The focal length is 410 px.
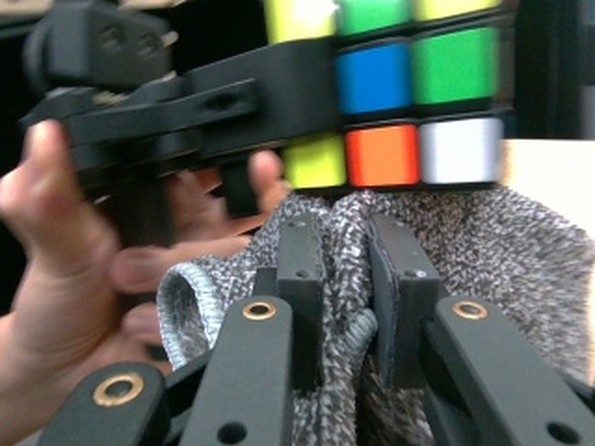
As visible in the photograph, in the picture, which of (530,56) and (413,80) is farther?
(530,56)

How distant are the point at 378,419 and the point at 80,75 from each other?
0.151 metres

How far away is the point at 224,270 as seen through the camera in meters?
0.101

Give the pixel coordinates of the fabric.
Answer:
[489, 251]

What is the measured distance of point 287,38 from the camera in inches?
3.92

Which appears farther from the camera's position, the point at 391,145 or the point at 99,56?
the point at 99,56

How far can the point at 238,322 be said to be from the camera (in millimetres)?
66

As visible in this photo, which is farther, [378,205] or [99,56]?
[99,56]

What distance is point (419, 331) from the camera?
76mm

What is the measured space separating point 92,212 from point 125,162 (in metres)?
0.033

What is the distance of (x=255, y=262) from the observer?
101 mm

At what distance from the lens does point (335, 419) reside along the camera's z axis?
0.078 m

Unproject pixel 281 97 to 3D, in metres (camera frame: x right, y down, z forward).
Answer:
(-0.004, -0.030, 0.098)

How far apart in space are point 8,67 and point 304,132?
3.201ft

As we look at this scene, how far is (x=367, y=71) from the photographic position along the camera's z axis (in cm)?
9.5

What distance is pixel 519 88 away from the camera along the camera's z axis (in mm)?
1274

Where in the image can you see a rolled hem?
(188, 298)

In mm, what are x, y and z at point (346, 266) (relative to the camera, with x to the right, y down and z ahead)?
(11, 10, 90)

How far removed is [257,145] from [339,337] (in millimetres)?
52
